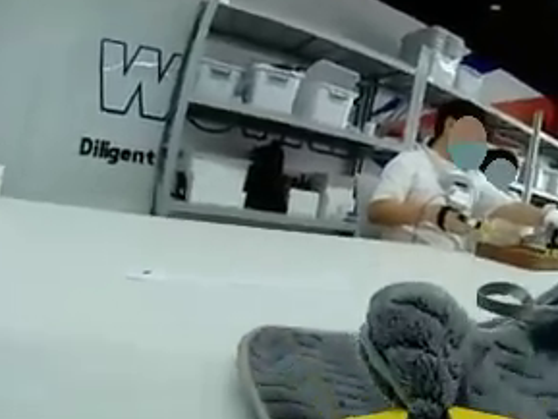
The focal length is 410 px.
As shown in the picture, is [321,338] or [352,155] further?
[352,155]

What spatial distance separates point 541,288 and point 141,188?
2.497 m

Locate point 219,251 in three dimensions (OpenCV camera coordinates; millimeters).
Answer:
(-107, 72, 717)

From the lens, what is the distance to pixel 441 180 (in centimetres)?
160.2

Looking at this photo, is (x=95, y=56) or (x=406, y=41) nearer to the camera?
(x=95, y=56)

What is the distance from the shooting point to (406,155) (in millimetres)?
1669

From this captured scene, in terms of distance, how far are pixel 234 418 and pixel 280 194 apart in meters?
2.546

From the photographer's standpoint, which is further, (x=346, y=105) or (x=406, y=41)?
(x=406, y=41)

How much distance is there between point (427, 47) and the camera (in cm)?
288.3

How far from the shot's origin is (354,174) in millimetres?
3346

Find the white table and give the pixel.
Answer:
(29, 346)

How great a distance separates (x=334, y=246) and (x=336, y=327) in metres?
0.633

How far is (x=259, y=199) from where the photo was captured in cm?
271.2

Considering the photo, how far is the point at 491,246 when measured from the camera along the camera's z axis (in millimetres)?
1267

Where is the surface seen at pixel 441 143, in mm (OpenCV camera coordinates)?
(695, -294, 1679)

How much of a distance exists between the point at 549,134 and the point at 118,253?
5362mm

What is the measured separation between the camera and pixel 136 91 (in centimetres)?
260.4

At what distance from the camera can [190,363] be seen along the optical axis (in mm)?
278
